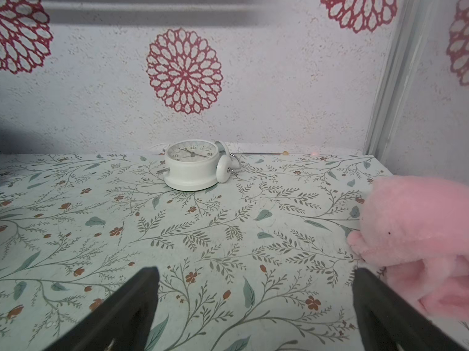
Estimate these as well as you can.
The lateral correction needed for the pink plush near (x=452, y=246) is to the right.
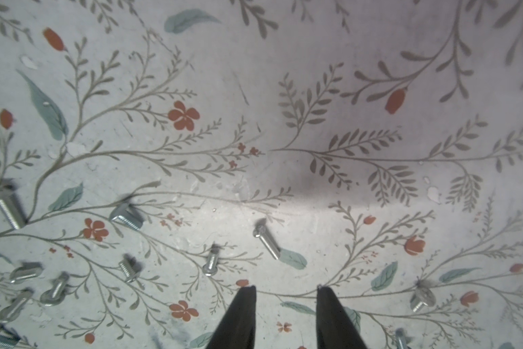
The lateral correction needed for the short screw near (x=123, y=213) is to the left.
